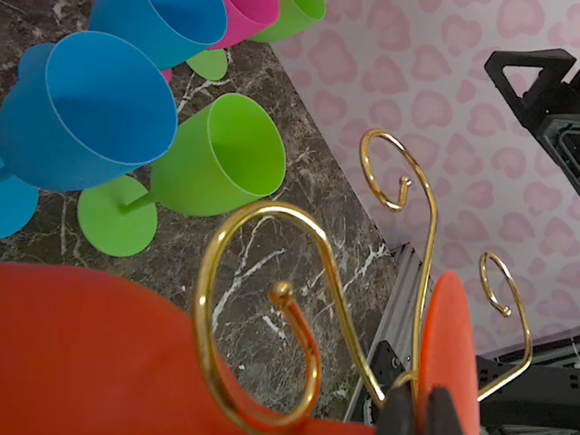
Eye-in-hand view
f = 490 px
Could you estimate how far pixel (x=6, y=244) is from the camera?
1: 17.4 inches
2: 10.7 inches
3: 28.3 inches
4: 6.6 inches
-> 1
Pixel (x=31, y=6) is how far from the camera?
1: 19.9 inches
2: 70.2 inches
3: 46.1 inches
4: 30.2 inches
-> 1
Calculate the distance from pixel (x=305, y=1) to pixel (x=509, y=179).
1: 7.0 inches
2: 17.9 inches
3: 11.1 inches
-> 2
